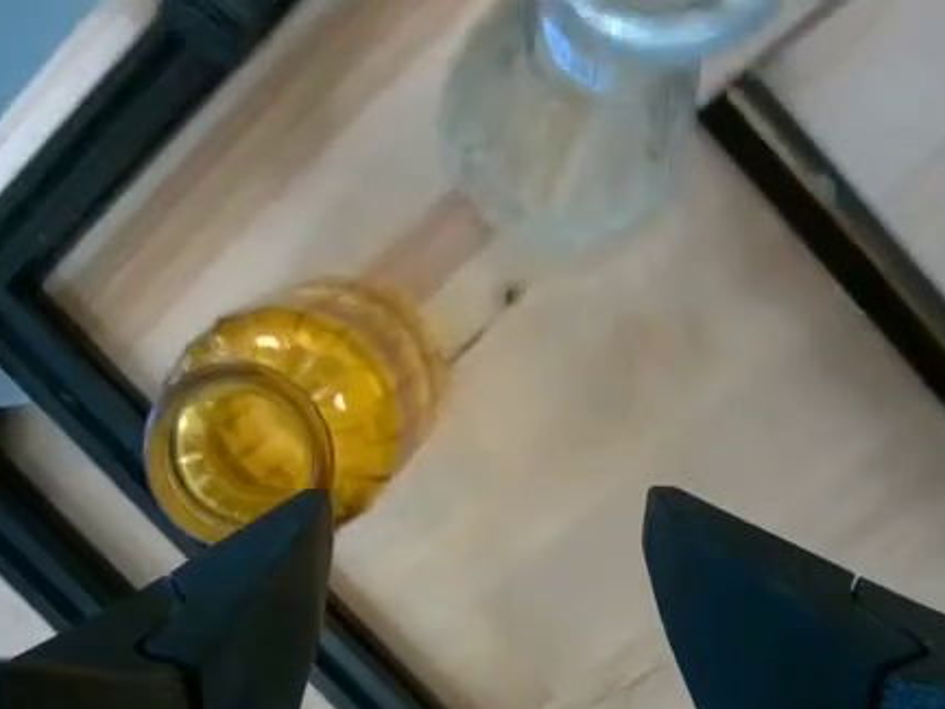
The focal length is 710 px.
how much distance between gripper fingers and the amber vase at (278, 426)
=> The fingertips are 4.9 centimeters from the amber vase at (278, 426).
